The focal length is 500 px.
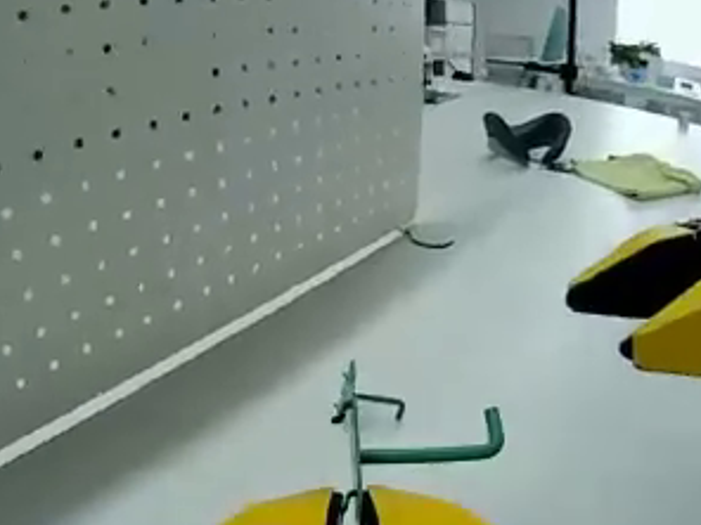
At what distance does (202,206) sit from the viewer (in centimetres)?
33.8

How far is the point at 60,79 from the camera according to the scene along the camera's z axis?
227 millimetres

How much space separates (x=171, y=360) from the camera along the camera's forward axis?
1.187ft

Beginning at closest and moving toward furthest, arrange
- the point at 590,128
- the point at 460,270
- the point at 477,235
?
the point at 460,270 < the point at 477,235 < the point at 590,128

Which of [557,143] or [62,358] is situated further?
[557,143]

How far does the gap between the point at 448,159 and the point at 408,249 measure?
38.3 centimetres

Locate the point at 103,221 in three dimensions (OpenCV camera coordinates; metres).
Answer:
(-0.150, -0.025, 0.277)

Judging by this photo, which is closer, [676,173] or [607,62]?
[676,173]

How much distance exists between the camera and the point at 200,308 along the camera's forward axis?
36.2 centimetres

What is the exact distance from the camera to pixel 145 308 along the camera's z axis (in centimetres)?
32.3

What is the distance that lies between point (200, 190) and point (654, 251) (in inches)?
11.12

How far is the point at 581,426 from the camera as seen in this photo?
0.299 m

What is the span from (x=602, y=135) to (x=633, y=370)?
0.960m

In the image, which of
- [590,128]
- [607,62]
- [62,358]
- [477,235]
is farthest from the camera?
[607,62]

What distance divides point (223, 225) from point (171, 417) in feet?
0.467

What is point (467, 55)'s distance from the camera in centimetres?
457.1

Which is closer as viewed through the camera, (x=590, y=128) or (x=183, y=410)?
(x=183, y=410)

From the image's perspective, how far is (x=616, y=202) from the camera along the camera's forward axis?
2.245 ft

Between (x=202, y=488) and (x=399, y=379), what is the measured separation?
0.157 m

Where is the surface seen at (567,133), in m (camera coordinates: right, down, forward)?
(0.399, -0.235, 0.840)

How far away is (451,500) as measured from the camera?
0.836ft

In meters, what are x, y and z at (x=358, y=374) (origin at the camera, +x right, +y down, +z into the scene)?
(0.006, 0.081, 0.355)

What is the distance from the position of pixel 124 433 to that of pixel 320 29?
334 millimetres
